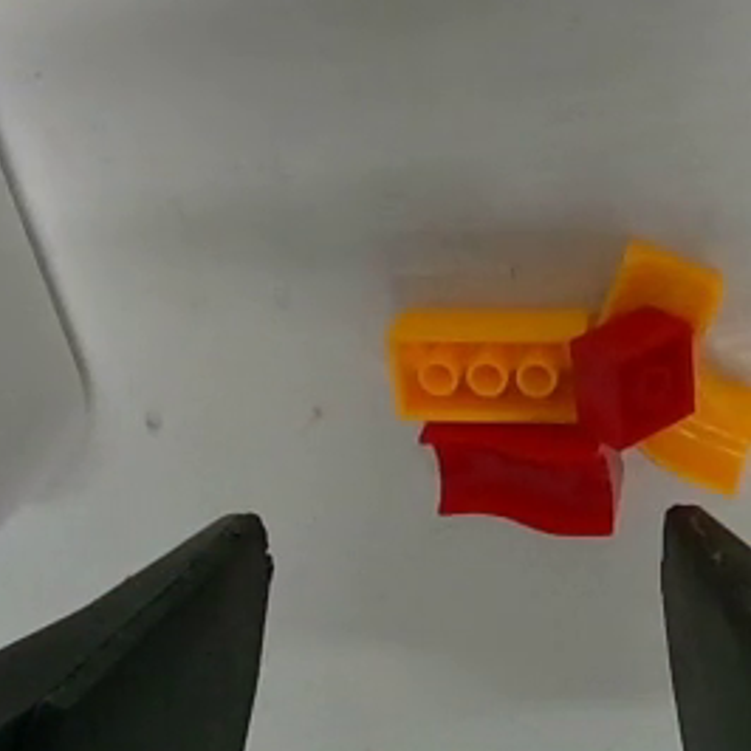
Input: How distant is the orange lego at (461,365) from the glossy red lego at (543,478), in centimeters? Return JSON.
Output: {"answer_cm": 2.3}
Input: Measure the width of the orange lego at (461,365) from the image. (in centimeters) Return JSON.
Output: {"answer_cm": 1.8}
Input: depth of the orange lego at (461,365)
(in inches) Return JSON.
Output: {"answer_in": 7.1}
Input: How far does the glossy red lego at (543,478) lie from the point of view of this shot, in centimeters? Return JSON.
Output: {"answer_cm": 18.2}
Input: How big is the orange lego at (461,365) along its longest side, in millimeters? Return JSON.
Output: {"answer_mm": 29}
